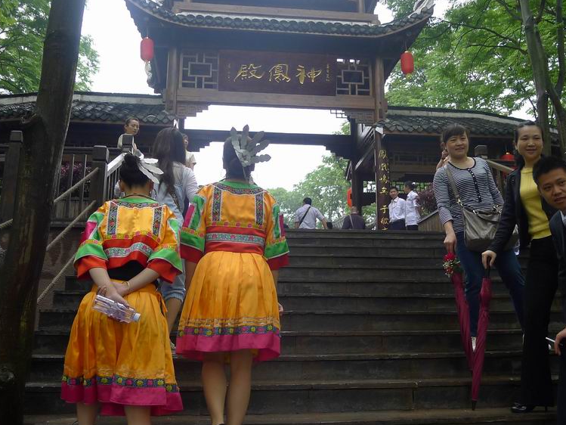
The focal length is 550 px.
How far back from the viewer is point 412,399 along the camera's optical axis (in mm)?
3619

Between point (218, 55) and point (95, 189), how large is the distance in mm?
6465

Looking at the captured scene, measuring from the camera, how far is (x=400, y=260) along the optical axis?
6781 mm

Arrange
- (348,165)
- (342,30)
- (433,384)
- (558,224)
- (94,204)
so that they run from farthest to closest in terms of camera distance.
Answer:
(348,165), (342,30), (94,204), (433,384), (558,224)

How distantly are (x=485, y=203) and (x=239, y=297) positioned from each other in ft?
7.08

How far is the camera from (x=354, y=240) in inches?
307

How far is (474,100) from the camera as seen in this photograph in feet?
61.5

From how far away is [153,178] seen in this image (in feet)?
9.87

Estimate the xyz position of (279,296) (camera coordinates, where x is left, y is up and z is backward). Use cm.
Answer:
(2, -77, -509)

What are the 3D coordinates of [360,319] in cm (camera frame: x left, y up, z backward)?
(-67, -93, -474)

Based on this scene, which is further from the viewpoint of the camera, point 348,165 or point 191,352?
point 348,165

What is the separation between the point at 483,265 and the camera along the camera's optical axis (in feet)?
12.8

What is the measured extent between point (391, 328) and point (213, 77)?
788 cm

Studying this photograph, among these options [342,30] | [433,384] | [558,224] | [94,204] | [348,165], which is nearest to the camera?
[558,224]

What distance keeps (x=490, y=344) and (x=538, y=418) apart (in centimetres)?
116

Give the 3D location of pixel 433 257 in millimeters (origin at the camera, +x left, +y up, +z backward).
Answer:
(-1904, -568, -6861)

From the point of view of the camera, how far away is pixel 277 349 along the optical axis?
9.73 feet

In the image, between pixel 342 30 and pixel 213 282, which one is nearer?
pixel 213 282

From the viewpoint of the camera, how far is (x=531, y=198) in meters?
3.52

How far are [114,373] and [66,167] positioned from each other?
242 inches

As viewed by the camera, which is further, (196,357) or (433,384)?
(433,384)

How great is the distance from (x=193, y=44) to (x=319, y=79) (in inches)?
107

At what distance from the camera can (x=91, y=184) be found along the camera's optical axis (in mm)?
5738
